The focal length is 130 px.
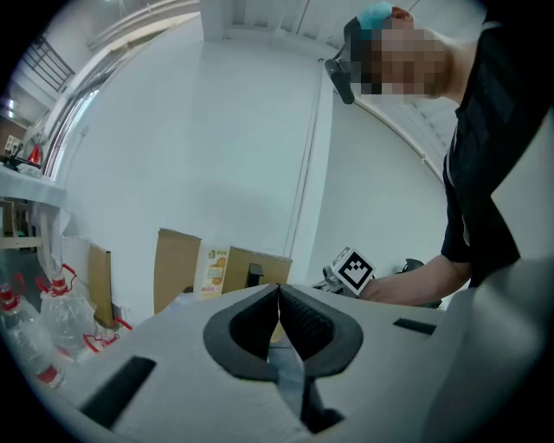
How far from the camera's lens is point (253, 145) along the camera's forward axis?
1.957ft

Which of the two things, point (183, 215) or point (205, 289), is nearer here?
point (205, 289)

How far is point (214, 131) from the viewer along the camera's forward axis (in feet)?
1.83

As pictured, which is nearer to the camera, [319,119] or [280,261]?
[280,261]

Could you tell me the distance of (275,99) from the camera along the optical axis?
25.35 inches

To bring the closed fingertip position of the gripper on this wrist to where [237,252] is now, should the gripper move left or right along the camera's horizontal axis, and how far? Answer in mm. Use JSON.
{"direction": "left", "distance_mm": 169}

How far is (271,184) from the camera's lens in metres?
0.60

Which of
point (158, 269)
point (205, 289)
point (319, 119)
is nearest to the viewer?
point (205, 289)

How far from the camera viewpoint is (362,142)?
100.4cm

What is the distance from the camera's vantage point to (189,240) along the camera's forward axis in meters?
0.49

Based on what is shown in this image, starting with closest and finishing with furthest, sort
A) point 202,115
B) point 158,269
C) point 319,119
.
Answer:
point 158,269
point 202,115
point 319,119

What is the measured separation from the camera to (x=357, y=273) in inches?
7.99

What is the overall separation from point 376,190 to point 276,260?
3.573 feet

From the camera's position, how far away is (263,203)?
0.58 meters

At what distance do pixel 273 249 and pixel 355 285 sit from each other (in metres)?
0.41

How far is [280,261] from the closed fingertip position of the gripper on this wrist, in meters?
0.45

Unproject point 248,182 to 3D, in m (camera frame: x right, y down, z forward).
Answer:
(-0.133, -0.173, 0.577)

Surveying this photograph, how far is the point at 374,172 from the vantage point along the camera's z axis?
99.9 cm

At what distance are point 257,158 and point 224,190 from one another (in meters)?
0.22

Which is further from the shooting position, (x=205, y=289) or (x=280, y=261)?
(x=280, y=261)

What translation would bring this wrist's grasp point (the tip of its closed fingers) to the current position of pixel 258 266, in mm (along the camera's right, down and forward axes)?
(-75, 114, 343)

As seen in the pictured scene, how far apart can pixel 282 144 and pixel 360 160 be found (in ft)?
2.59

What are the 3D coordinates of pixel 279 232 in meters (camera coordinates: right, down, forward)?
(0.010, 0.057, 0.585)

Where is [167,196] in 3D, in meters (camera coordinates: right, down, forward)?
(-0.506, -0.106, 0.494)

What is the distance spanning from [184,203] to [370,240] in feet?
4.14

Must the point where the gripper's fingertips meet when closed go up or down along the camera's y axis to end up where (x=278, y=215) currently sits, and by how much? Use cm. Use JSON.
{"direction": "up", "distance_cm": 7.1}

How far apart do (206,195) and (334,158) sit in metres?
0.92
